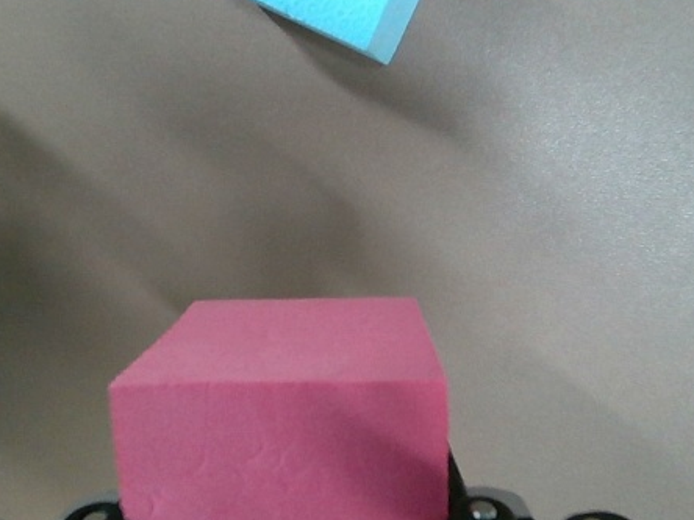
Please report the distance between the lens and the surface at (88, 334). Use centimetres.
27.8 centimetres
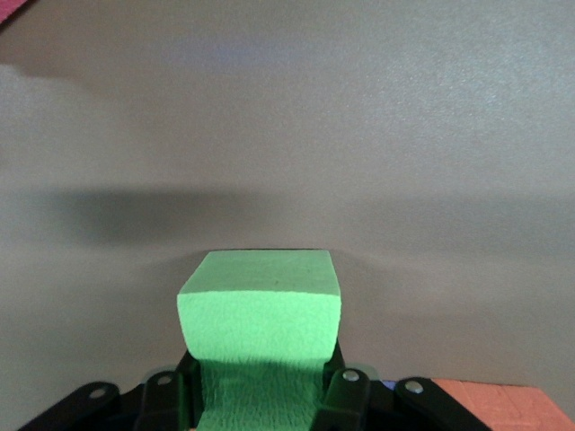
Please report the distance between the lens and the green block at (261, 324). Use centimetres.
12.1 centimetres
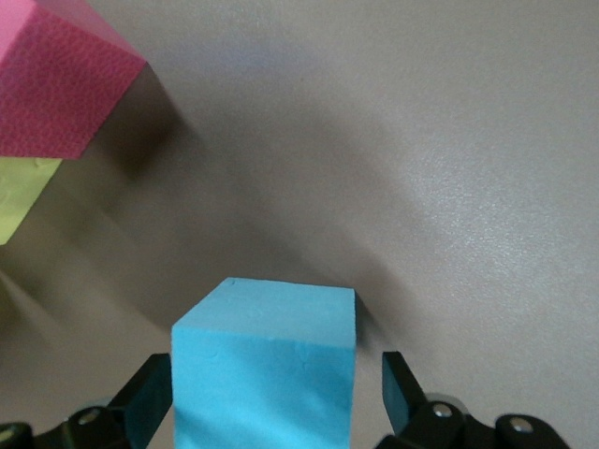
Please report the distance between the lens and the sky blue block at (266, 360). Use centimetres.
11.4 centimetres
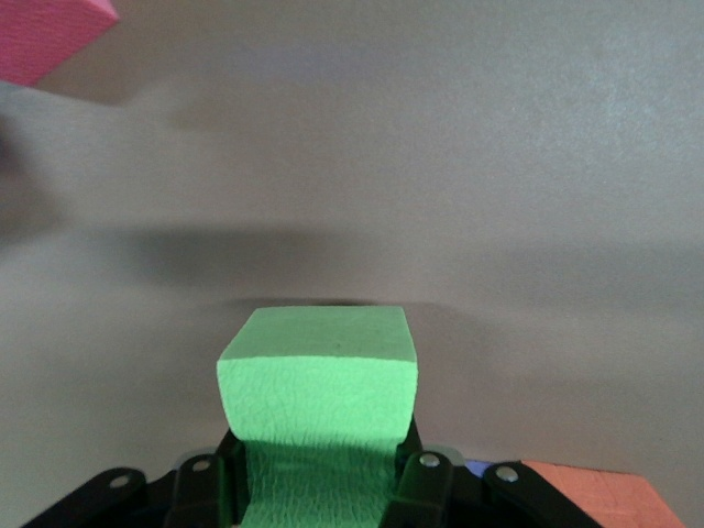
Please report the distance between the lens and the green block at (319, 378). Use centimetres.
12.3 centimetres
